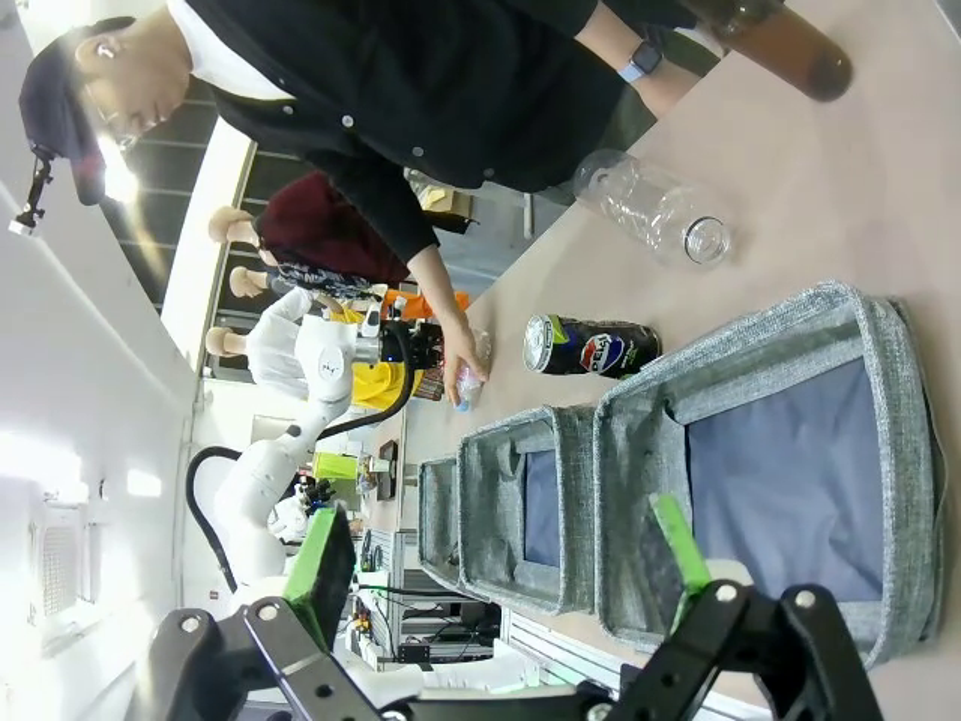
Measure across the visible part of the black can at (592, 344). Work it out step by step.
Actual size ~ 4.8 cm
Opposite edges: (590, 371), (595, 322)
Size in the image = sqrt((595 - 590)**2 + (371 - 322)**2) = 49 px
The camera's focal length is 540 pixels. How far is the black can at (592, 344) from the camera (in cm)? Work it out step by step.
Depth = focal length * actual size / size in the image = 540 * 4.8 / 49 = 52.9 cm
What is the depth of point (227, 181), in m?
6.09
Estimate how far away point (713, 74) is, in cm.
46.8
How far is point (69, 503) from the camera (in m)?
2.33
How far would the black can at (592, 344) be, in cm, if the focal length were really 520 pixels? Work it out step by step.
Depth = focal length * actual size / size in the image = 520 * 4.8 / 49 = 50.9 cm
